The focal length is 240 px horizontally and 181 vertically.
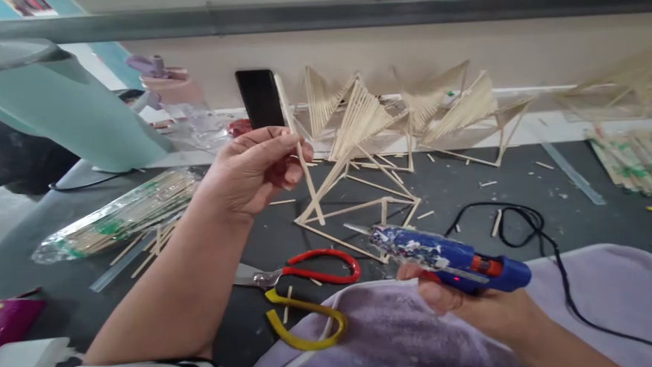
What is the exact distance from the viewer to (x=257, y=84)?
51.4 cm

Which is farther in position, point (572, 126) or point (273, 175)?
point (572, 126)

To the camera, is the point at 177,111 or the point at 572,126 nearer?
the point at 177,111

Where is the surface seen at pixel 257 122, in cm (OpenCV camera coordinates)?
(-15.3, -18.0, 55.1)

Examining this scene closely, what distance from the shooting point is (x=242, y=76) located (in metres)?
0.508

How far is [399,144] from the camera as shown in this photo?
20.59 inches

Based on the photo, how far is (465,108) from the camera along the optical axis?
44.8 centimetres

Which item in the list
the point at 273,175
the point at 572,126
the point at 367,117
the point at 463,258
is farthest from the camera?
the point at 572,126

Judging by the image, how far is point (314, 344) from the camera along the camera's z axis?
25.0 centimetres

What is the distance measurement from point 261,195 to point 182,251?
3.62 inches

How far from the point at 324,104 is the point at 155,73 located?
29.3 centimetres

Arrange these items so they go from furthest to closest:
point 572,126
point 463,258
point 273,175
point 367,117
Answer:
1. point 572,126
2. point 367,117
3. point 273,175
4. point 463,258

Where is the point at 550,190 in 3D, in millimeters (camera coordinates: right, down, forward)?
(408, 19, 407)

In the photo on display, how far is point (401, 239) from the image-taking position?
0.162 m

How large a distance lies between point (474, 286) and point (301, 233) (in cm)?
25.8

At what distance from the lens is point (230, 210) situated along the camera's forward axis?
0.213 metres

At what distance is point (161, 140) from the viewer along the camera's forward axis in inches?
21.03

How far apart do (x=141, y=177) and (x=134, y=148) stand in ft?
0.253

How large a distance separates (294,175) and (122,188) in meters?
0.463

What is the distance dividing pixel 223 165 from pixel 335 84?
464 mm

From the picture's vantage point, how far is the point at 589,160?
1.505ft

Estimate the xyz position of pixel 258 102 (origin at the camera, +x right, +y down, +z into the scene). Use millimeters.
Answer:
(-144, -230, 527)
